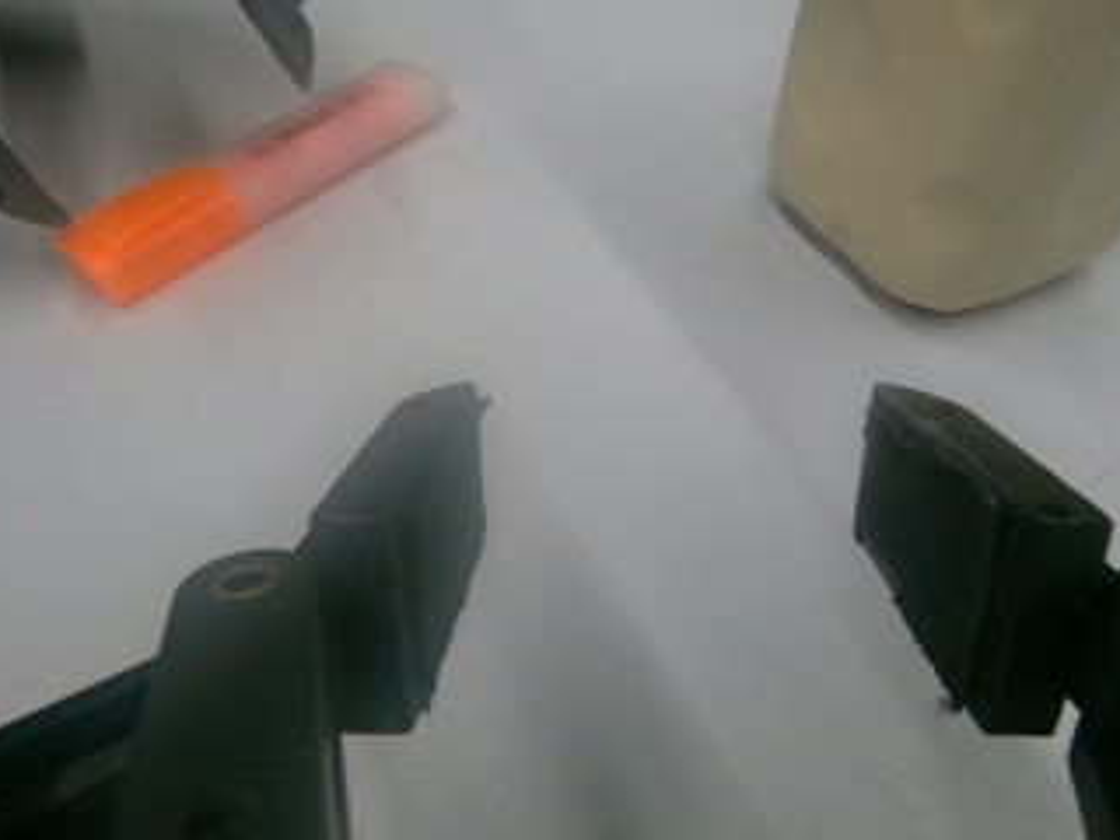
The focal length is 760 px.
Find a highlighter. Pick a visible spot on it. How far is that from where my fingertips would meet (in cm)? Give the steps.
Where the fingertips would meet: at (671, 463), depth: about 11.2 cm
Highlighter: at (155, 229), depth: about 19.3 cm
Forward = object depth - fingertip depth = 19.3 - 11.2 = 8.1 cm
Right of the fingertips: about -12.5 cm
Down from the fingertips: about -5.5 cm
Distance = sqrt(forward^2 + right^2 + down^2) = sqrt(8.1^2 + (-12.5)^2 + (-5.5)^2) = 15.9 cm
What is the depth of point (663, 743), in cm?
13.1
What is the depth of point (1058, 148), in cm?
15.6
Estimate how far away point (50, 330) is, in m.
0.184
